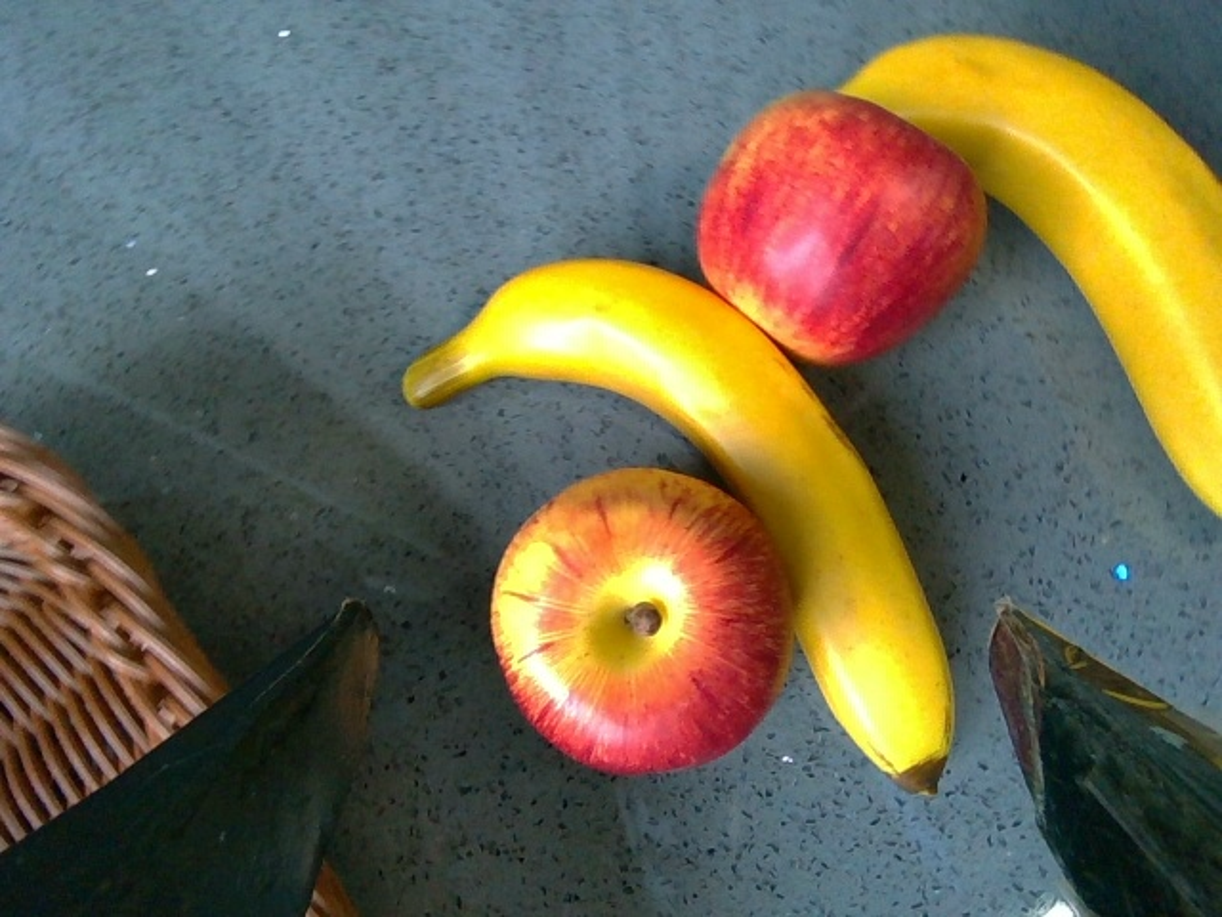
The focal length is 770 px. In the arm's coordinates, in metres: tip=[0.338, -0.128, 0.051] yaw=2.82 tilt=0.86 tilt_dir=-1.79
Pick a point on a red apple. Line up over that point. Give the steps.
Red apple: at (642, 629)
Spot straight below the gripper: (678, 670)
Gap right in the picture ≈ -0.008 m
Gap up in the picture ≈ 0.009 m
Picture right, in the arm's axes = (cos(yaw), sin(yaw)) = (cos(2.82), sin(2.82)) = (-0.949, 0.316)
Picture up, in the arm's axes = (-sin(yaw), cos(yaw)) = (-0.316, -0.949)
Move = gap right × picture right + gap up × picture up = -0.008 × (-0.949, 0.316) + 0.009 × (-0.316, -0.949) = (0.005, -0.011) m
Goal = tip + move = (0.338, -0.128) + (0.005, -0.011) = (0.343, -0.139) m
Length of the move = √(0.005² + (-0.011)²) = 0.012 m
Lined up to begin with (within 0.02 m)? 0.012 < 0.02, so yes
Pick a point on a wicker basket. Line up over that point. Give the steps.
Wicker basket: at (73, 698)
Spot straight below the gripper: (678, 670)
Gap right in the picture ≈ -0.176 m
Gap up in the picture ≈ -0.008 m
Picture right, in the arm's axes = (cos(yaw), sin(yaw)) = (cos(2.82), sin(2.82)) = (-0.949, 0.316)
Picture up, in the arm's axes = (-sin(yaw), cos(yaw)) = (-0.316, -0.949)
Move = gap right × picture right + gap up × picture up = -0.176 × (-0.949, 0.316) + (-0.008) × (-0.316, -0.949) = (0.170, -0.048) m
Goal = tip + move = (0.338, -0.128) + (0.170, -0.048) = (0.508, -0.176) m
Length of the move = √(0.170² + (-0.048)²) = 0.177 m
Lined up to begin with (within 0.02 m)? 0.177 ≥ 0.02, so no
